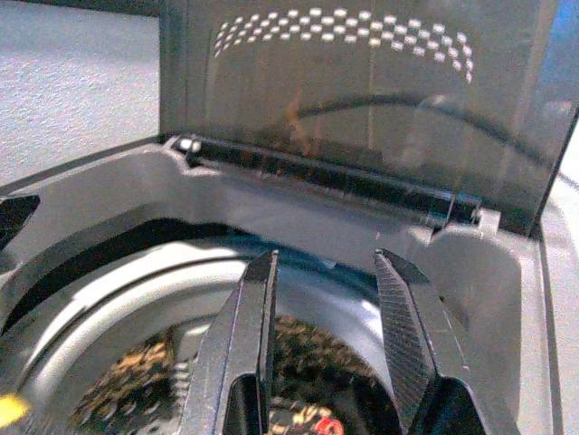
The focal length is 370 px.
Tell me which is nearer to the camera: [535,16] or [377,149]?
[535,16]

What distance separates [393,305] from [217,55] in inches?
14.45

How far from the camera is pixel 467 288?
295 millimetres

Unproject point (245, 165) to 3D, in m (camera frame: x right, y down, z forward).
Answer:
(-0.048, -0.052, 0.398)

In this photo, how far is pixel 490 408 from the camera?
0.201 ft

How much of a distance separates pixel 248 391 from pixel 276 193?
1.034ft

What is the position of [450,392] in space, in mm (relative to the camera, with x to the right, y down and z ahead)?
(30, 33, 68)

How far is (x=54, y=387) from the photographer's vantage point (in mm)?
349

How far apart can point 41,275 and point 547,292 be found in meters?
0.411

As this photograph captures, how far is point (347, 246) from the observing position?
0.362 metres

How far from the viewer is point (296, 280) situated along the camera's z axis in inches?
17.55

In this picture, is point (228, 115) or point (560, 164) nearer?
point (560, 164)

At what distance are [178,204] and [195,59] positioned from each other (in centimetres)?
16.3

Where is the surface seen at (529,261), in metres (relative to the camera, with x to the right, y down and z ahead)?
(0.170, 0.034, 0.259)

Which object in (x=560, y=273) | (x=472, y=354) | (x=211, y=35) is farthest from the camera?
(x=211, y=35)

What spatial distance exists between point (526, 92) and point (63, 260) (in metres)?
0.435

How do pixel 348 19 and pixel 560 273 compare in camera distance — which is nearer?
pixel 560 273

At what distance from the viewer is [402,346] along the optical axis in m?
0.083

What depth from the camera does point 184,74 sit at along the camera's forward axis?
1.342 feet

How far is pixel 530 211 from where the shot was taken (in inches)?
11.86

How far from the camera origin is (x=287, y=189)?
0.373 m

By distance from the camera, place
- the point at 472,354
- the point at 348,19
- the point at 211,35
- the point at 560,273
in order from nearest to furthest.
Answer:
the point at 472,354
the point at 560,273
the point at 348,19
the point at 211,35

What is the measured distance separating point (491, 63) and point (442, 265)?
0.162 meters
